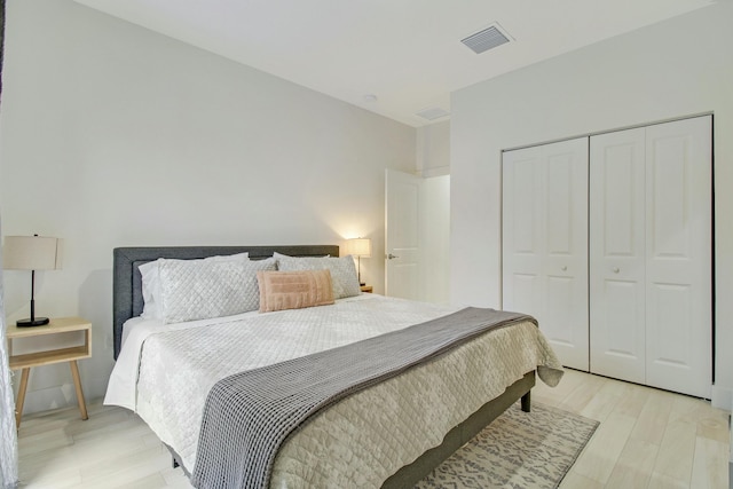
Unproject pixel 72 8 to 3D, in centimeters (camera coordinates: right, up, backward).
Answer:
(-202, 162, -239)

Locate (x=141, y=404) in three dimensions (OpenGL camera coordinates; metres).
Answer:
(-1.19, -0.85, -1.84)

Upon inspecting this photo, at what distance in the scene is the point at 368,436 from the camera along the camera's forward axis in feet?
3.74

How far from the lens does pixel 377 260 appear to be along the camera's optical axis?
4.57 metres

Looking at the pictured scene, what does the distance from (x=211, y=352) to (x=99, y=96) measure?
2143mm

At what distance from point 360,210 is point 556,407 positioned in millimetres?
2812

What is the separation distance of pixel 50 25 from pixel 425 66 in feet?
9.29

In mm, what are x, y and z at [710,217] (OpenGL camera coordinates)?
(2405, 192, -2436)

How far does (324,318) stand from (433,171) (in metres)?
3.21

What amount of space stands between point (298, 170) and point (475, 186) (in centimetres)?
189

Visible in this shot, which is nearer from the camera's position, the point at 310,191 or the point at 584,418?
the point at 584,418

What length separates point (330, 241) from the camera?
13.0ft

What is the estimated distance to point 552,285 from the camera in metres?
3.22

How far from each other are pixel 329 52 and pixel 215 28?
90 centimetres

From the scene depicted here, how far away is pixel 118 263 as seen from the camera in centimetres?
247

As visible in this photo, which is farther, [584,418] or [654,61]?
[654,61]

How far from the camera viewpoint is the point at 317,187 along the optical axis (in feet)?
12.6

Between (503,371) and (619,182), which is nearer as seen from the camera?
(503,371)

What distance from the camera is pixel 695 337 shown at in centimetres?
251

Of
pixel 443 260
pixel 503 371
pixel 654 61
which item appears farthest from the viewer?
pixel 443 260

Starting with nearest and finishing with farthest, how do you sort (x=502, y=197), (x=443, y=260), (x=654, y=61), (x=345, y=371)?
(x=345, y=371) < (x=654, y=61) < (x=502, y=197) < (x=443, y=260)

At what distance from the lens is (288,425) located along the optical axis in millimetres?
979

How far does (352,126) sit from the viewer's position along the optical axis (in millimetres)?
4172
